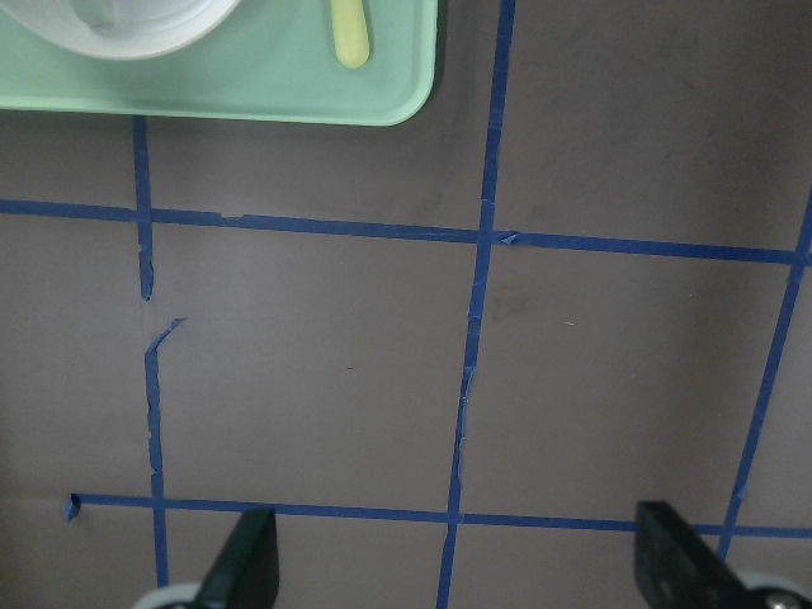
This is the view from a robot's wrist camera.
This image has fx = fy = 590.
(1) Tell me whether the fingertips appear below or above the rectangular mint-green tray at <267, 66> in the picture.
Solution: below
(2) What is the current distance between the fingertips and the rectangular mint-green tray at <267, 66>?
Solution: roughly 0.328m
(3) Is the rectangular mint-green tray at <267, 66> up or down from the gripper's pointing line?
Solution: up
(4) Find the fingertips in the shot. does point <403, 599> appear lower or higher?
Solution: lower
